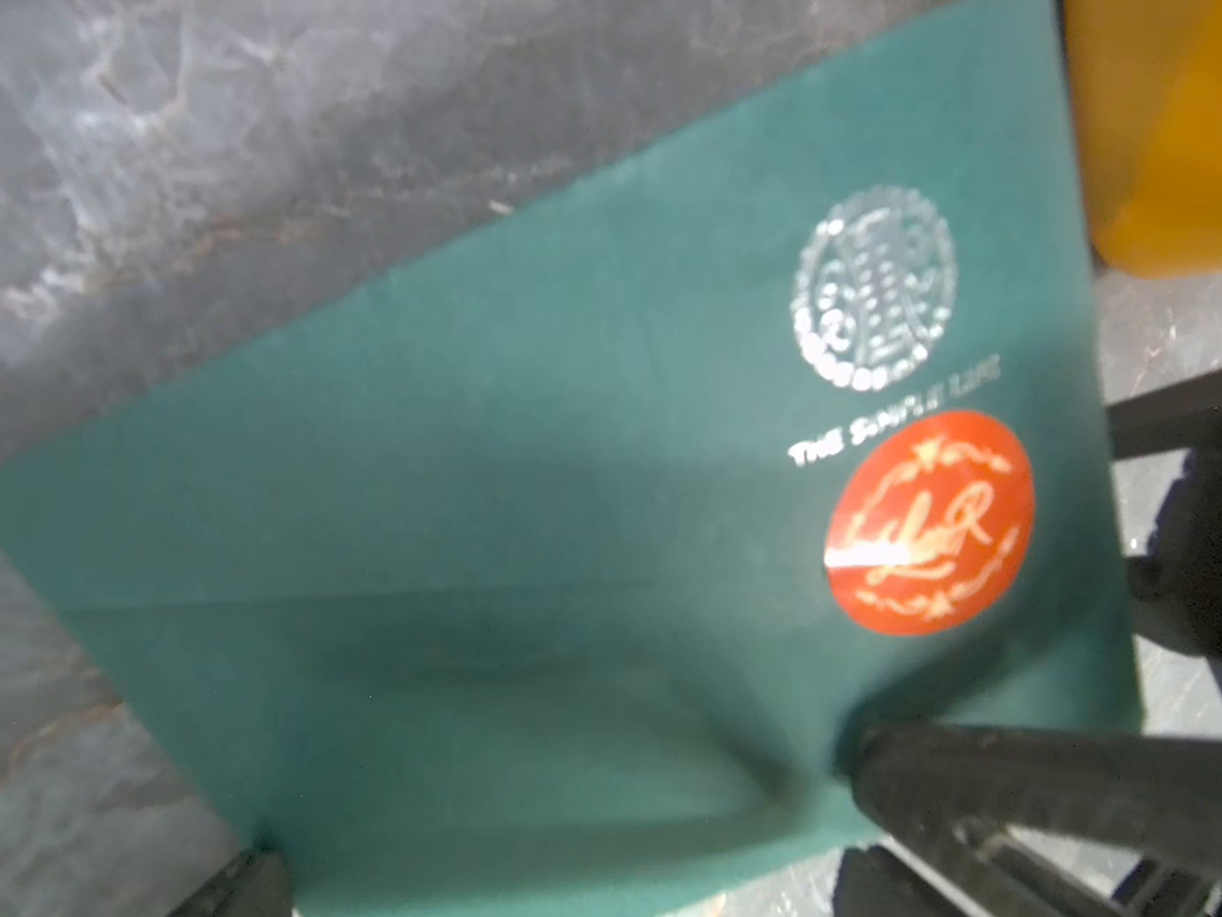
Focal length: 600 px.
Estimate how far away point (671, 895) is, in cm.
10.9
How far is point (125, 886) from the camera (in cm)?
8.9
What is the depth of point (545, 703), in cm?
9.3
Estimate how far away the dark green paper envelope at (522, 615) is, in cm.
8.9
